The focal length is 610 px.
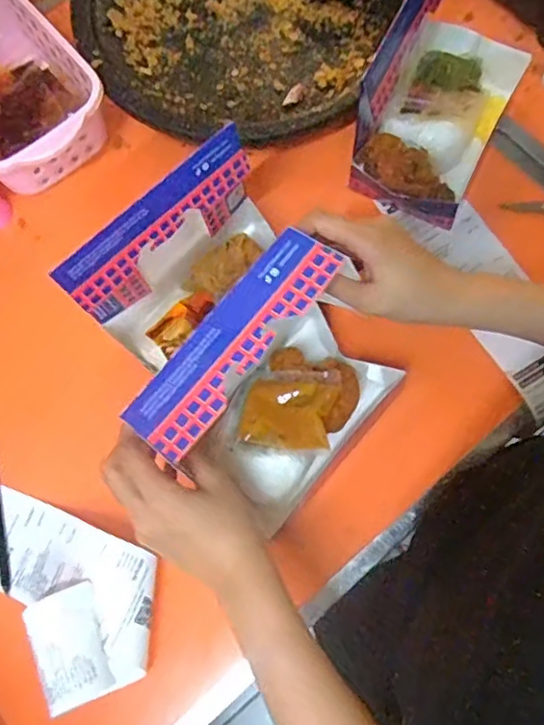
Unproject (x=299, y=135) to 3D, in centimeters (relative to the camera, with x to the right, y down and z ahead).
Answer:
(2.7, -21.8, 58.1)

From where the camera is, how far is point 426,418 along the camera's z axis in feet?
1.815

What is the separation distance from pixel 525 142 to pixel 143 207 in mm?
394

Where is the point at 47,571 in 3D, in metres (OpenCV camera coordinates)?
(-0.185, 0.173, 0.517)

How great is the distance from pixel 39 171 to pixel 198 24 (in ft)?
0.756

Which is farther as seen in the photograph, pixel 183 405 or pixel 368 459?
pixel 368 459

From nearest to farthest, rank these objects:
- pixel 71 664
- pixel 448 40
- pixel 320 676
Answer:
pixel 320 676 → pixel 71 664 → pixel 448 40

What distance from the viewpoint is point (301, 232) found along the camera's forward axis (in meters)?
0.424

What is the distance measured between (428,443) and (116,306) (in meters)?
0.303

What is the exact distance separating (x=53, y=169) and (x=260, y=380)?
0.312 meters

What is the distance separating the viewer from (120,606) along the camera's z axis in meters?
0.485

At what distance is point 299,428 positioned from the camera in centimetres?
48.3

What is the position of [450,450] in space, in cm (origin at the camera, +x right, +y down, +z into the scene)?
(16.2, 8.0, 55.4)

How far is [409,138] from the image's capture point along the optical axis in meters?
0.573

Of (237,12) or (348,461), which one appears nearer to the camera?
(348,461)

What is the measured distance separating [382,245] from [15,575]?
0.408 metres

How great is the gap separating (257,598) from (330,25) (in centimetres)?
55.7

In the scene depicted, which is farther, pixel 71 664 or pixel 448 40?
pixel 448 40

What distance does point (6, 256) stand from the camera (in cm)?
63.0

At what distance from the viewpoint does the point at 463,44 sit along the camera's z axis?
0.594 metres

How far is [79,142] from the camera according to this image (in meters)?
0.612

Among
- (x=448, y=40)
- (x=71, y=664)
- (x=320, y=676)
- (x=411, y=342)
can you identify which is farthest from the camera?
(x=448, y=40)

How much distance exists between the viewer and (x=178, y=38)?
64.0 centimetres
